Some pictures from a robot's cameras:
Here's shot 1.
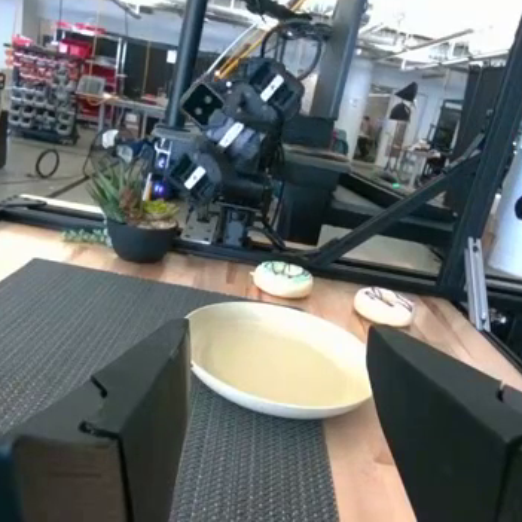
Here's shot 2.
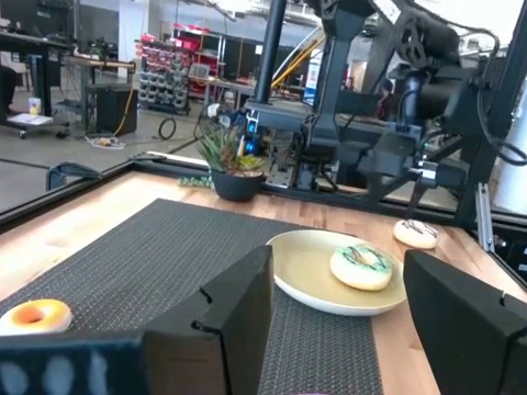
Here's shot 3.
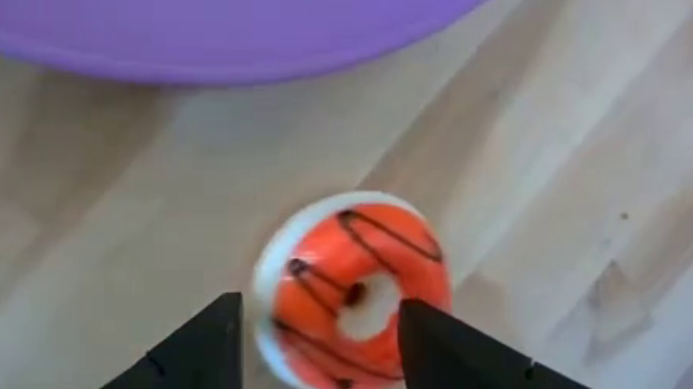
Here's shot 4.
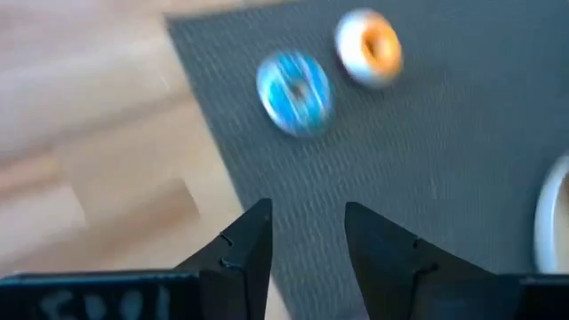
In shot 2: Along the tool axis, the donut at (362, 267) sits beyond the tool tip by 28.7 centimeters.
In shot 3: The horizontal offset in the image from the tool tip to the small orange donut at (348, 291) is 0.6 centimeters to the right.
